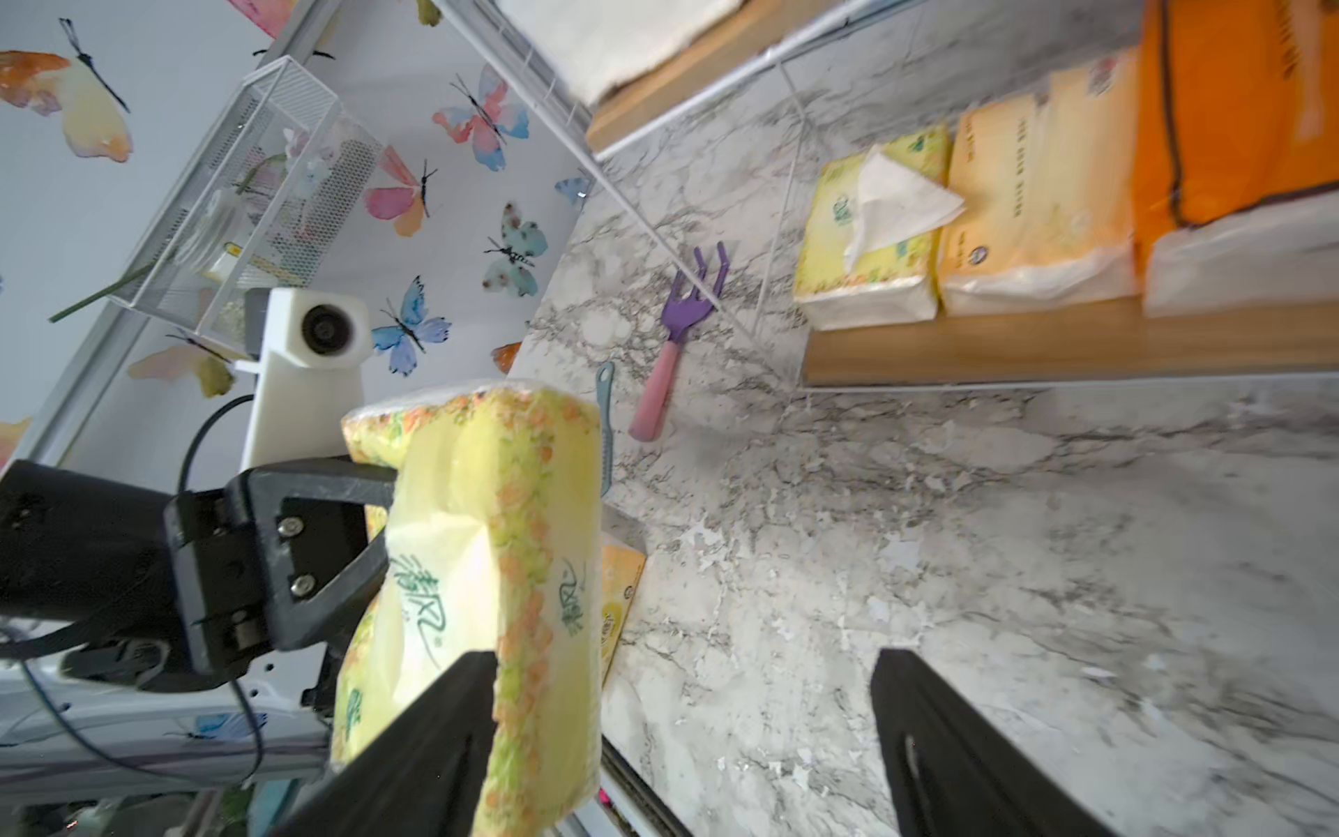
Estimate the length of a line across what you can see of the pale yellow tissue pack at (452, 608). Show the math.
True span ≈ 7.3 cm
Edges: (369, 608), (599, 610)
Span in the image = √((599 − 369)² + (610 − 608)²) = 230 px
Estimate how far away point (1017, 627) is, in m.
0.25
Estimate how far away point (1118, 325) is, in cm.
25.7
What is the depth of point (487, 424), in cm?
12.5
